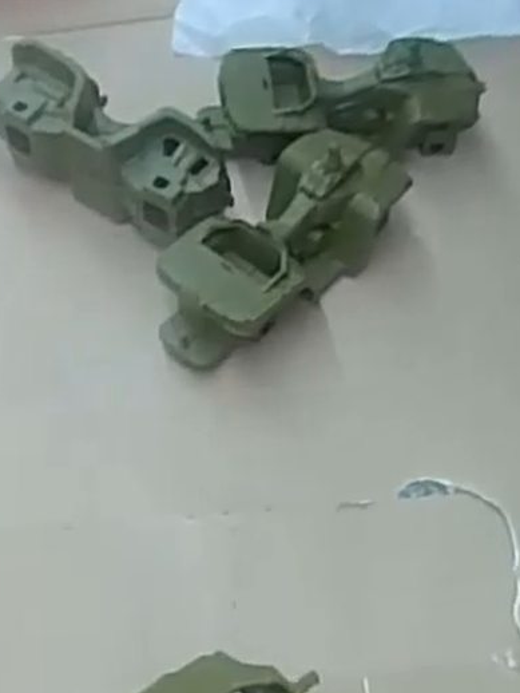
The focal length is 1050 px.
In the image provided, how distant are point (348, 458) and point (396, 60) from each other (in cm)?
26.9

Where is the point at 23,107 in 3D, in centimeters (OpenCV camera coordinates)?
(-15.2, -15.3, 67.0)

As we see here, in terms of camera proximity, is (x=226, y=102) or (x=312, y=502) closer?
(x=312, y=502)

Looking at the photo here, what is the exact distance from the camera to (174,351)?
0.63m

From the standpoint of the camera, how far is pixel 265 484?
58.8 cm

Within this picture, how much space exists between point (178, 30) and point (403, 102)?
0.657 feet

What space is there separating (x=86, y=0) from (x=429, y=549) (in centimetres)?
50.7

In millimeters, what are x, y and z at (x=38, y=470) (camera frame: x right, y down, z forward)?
(-130, 72, 602)

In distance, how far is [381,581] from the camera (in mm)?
569

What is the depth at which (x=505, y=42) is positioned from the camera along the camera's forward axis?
78.0 centimetres

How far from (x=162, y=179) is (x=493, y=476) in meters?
0.26

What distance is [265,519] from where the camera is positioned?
57.8 centimetres

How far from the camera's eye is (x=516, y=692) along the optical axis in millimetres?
545

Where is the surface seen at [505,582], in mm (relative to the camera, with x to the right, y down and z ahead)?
(133, 129, 573)

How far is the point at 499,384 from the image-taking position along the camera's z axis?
2.103 ft

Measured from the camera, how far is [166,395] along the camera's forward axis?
2.056 feet

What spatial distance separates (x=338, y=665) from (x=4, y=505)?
0.682 ft

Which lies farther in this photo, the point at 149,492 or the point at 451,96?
the point at 451,96

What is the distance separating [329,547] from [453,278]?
0.20 metres

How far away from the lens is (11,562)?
569 millimetres
